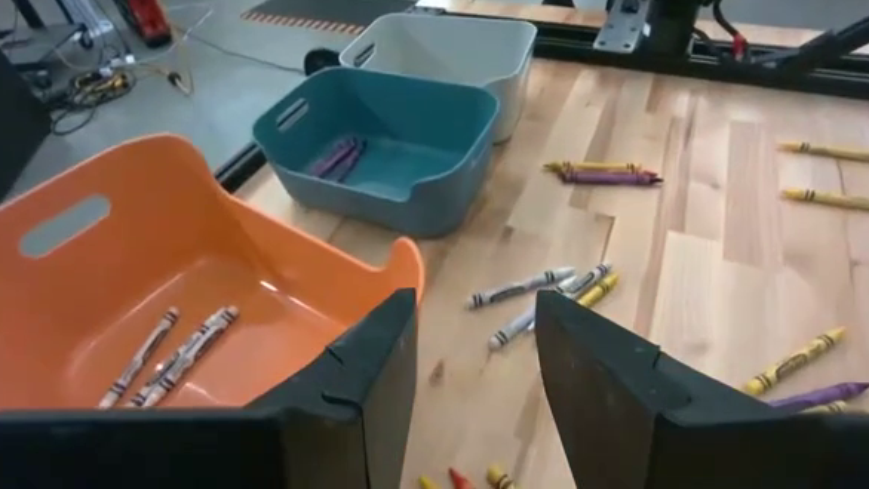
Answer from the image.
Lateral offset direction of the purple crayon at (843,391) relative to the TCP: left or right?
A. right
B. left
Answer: A
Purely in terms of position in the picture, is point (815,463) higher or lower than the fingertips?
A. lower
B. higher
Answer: A
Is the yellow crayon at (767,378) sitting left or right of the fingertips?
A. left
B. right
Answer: B
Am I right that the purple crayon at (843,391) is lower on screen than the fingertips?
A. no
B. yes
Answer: B
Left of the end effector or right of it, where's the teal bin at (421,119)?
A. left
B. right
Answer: A
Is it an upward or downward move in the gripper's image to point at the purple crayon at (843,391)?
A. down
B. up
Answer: A
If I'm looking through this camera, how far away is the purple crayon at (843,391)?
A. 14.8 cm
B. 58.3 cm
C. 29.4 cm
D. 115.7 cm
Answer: C
